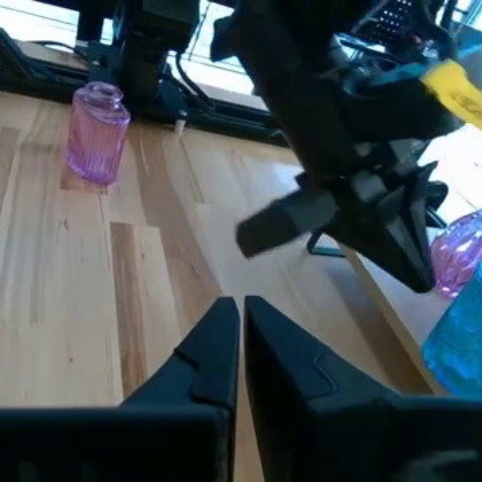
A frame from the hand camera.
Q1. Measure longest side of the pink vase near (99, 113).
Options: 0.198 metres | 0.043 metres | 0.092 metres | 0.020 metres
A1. 0.092 metres

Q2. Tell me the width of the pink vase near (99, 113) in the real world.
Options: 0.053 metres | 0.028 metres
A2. 0.053 metres

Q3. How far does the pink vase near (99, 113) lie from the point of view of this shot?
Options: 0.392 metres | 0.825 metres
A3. 0.392 metres

